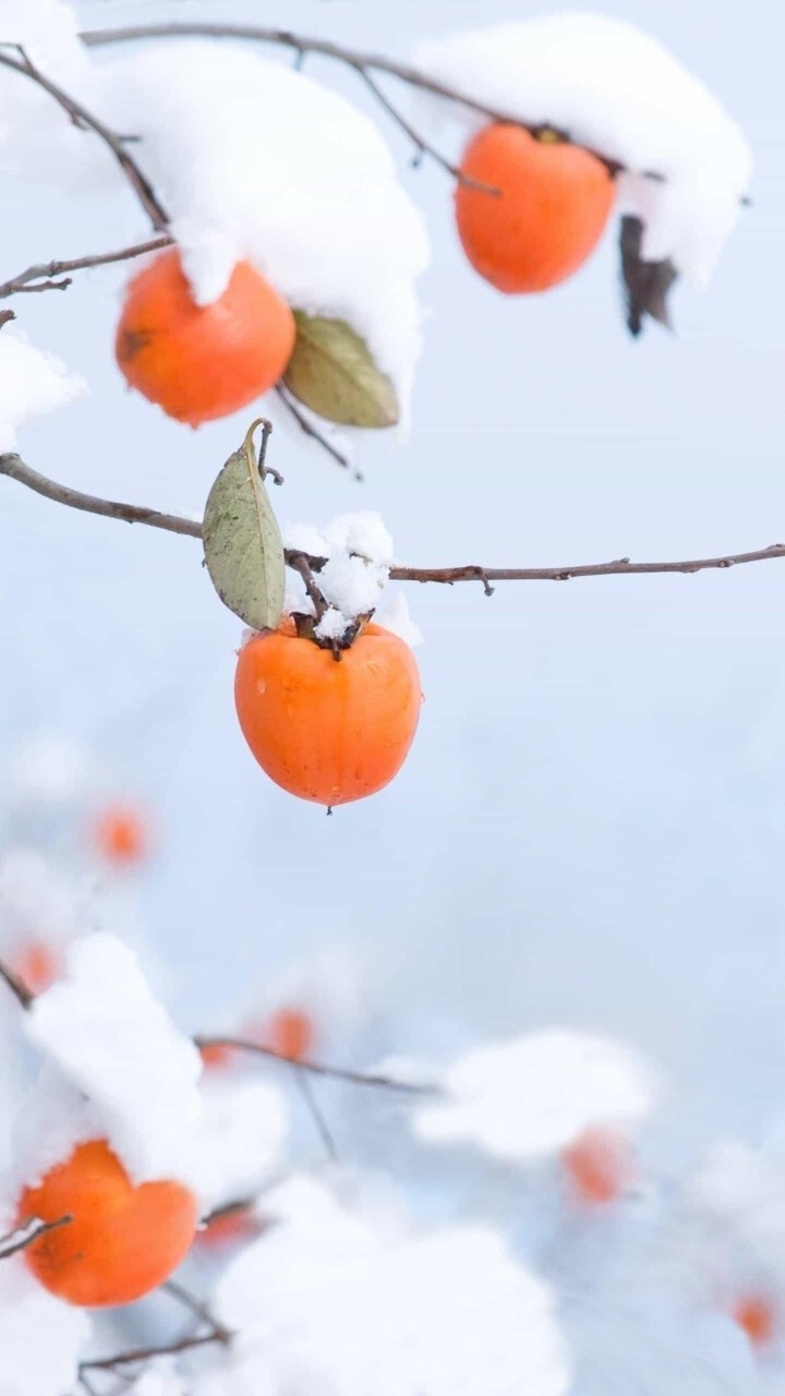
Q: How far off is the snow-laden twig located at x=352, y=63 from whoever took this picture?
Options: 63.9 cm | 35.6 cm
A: 63.9 cm
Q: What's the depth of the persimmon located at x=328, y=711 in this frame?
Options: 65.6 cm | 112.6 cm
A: 65.6 cm
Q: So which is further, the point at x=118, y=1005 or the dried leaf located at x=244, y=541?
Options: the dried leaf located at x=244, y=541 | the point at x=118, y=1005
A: the point at x=118, y=1005
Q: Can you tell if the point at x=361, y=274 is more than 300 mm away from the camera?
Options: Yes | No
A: Yes
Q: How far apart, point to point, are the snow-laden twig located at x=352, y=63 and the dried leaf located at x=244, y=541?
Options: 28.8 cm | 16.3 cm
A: 16.3 cm
